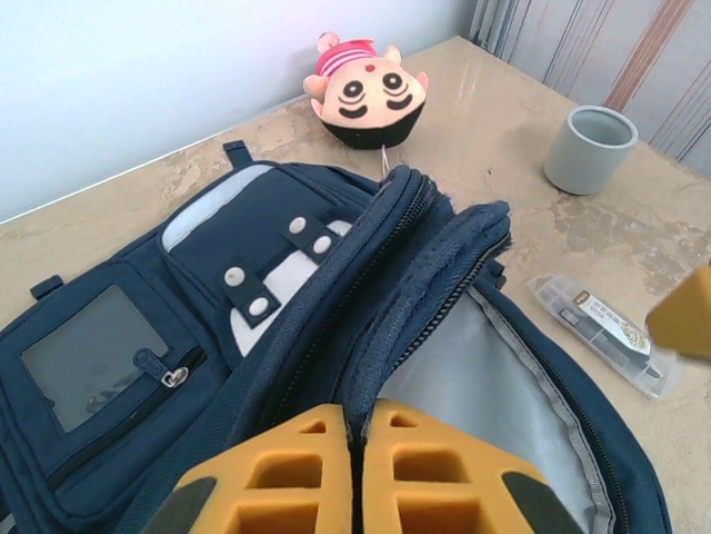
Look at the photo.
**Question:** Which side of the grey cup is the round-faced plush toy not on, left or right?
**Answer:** Right.

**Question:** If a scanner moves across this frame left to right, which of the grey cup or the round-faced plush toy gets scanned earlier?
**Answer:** The round-faced plush toy.

